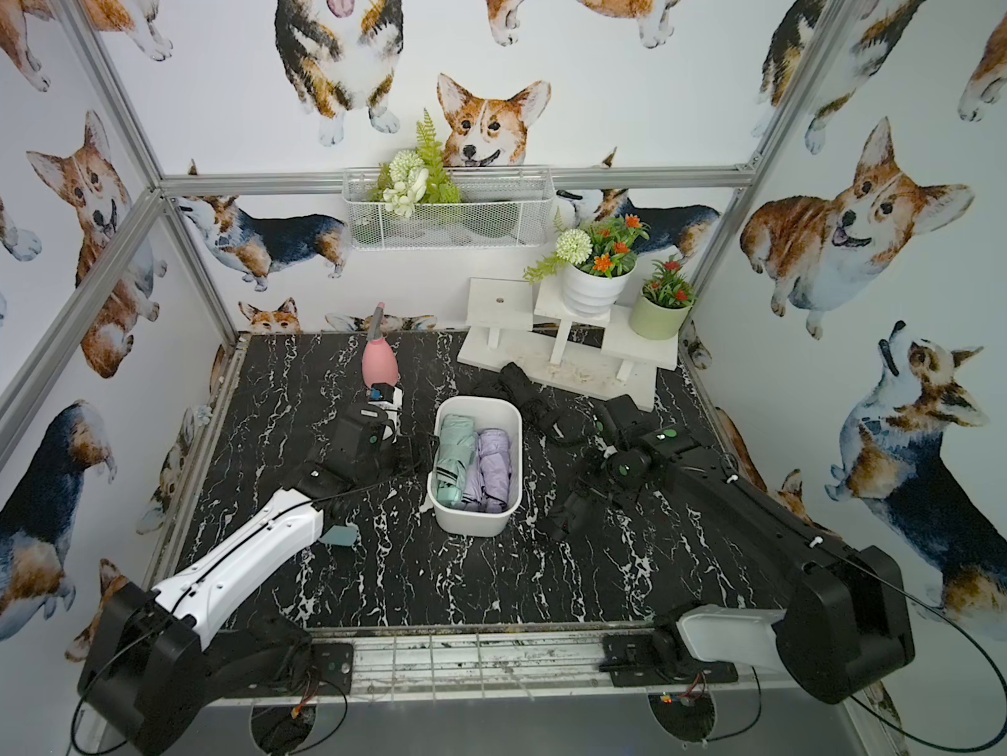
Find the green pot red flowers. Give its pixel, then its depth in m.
(659, 308), 0.931 m
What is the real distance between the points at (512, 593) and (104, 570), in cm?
69.1
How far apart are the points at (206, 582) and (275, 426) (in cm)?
63.6
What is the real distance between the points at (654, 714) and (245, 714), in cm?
62.2
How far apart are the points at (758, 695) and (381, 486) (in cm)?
70.6
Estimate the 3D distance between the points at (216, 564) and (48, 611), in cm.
40.9
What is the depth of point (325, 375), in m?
1.15
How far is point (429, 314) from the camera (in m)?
1.25
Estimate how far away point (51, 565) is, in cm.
67.2
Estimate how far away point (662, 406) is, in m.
1.09
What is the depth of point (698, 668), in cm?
69.8
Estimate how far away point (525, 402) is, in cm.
104.3
